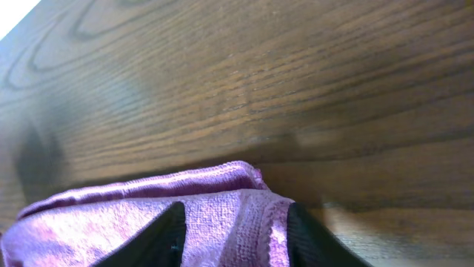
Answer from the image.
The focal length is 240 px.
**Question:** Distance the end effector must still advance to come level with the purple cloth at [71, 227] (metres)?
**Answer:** 0.077 metres

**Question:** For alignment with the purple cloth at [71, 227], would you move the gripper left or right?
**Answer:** left

